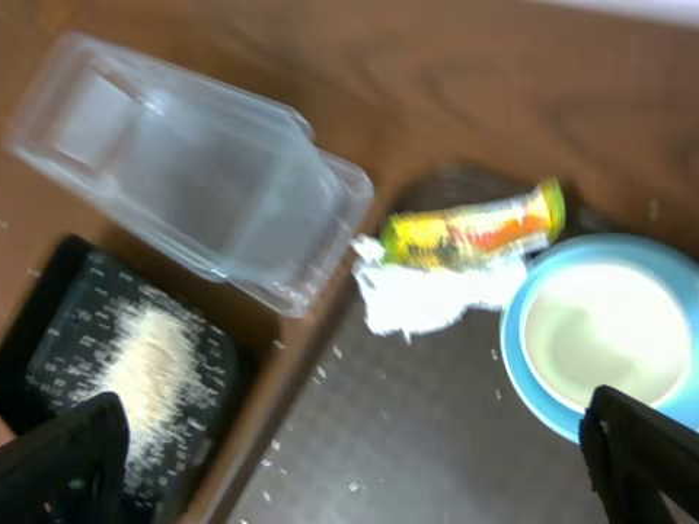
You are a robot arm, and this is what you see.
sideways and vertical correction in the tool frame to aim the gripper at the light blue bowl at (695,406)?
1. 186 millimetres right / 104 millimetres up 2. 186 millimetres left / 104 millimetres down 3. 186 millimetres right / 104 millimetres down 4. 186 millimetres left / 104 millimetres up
3
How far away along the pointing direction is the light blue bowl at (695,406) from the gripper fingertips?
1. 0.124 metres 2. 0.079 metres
1
